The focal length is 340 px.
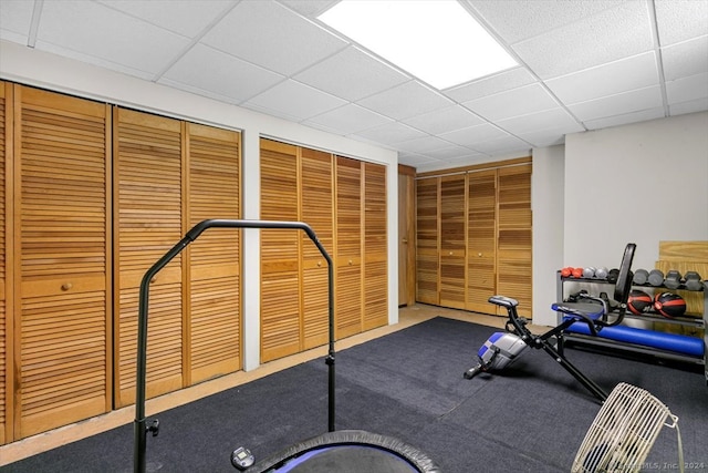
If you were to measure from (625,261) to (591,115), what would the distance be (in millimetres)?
2113

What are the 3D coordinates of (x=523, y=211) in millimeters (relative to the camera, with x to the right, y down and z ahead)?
(2699, -404, 5363)

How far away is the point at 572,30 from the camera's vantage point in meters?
2.12

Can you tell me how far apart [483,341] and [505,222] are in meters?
2.16

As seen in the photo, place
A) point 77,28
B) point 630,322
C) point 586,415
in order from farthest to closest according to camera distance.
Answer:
point 630,322, point 586,415, point 77,28

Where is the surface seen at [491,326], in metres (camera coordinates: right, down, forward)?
(2.08, 1.35, 5.09)

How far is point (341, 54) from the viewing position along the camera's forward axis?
94.8 inches

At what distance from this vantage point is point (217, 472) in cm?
199

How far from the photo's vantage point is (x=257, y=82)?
9.38 feet

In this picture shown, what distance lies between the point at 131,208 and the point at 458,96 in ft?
10.0

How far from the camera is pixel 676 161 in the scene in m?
3.73

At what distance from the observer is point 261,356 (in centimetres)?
365

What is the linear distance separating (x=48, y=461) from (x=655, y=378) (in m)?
4.90

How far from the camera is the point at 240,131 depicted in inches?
137

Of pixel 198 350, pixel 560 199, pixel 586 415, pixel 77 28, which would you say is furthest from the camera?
pixel 560 199

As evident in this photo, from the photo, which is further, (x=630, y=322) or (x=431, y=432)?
(x=630, y=322)

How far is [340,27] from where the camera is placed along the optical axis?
2.09 meters

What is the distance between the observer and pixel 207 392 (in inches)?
118

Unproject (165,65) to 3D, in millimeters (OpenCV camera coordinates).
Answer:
(-1435, -1297, 2568)

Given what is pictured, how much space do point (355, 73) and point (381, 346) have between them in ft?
10.1

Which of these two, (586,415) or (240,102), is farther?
(240,102)

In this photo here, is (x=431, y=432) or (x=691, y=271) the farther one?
(x=691, y=271)

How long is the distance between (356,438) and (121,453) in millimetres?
1576
